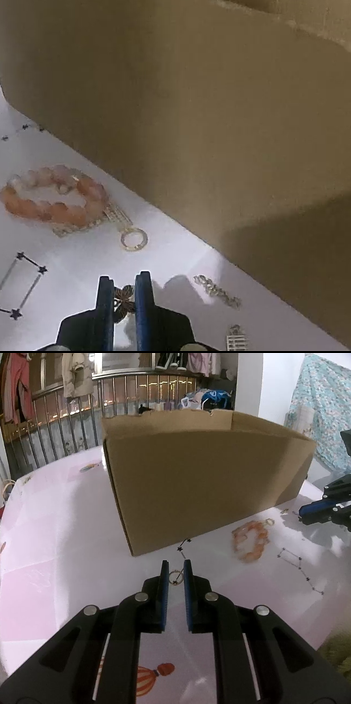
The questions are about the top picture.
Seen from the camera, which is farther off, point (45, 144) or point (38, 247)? point (45, 144)
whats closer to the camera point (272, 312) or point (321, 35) point (321, 35)
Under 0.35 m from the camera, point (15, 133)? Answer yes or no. yes
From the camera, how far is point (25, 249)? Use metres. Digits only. 0.162
